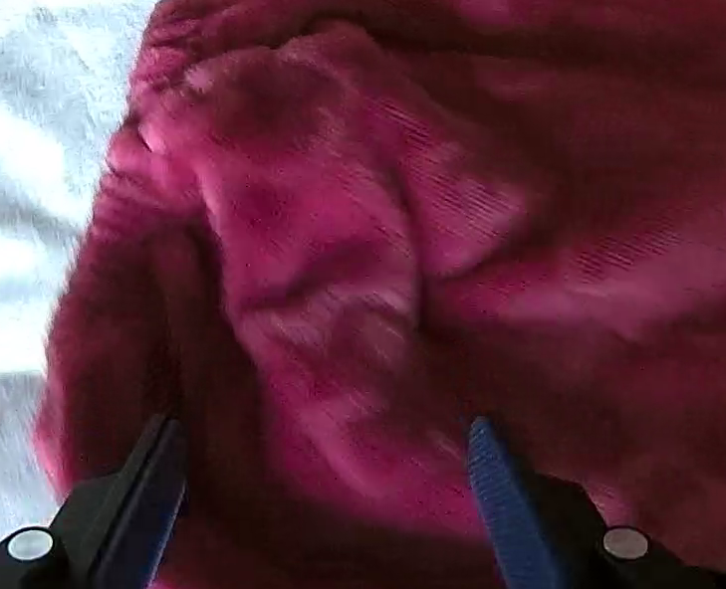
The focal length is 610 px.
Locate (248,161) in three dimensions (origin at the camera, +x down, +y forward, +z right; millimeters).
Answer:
(-34, 153, -29)

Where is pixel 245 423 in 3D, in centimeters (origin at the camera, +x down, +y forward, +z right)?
(3.5, 16.0, -3.1)

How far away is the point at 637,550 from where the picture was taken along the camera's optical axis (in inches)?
3.06

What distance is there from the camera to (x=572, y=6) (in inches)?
6.68

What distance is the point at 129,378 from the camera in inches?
6.09

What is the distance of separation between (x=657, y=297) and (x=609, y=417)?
0.120ft

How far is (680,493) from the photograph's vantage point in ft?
0.487

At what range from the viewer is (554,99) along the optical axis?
166 millimetres

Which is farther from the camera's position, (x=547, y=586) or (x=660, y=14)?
(x=660, y=14)

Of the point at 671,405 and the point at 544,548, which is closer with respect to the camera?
the point at 544,548

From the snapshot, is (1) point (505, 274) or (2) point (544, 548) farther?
(1) point (505, 274)

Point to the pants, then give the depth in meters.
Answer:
(681, 247), 0.160 meters

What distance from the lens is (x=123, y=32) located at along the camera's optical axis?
0.208 m

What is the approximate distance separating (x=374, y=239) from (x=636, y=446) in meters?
0.092

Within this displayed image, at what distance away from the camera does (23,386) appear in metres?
0.190

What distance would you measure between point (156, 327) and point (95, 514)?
84mm

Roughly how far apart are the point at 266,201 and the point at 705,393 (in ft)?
0.446

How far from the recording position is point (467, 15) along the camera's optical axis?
0.561ft
